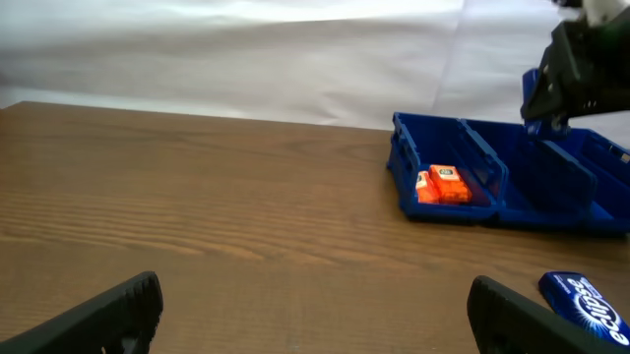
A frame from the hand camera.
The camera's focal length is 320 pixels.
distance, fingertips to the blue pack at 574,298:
30 cm.
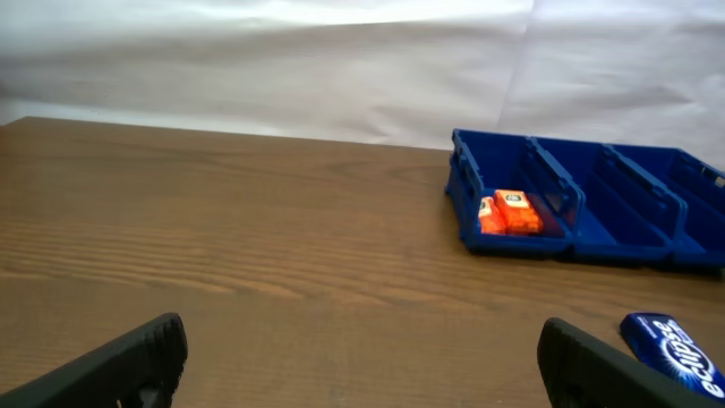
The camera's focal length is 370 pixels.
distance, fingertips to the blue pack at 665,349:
30 cm.
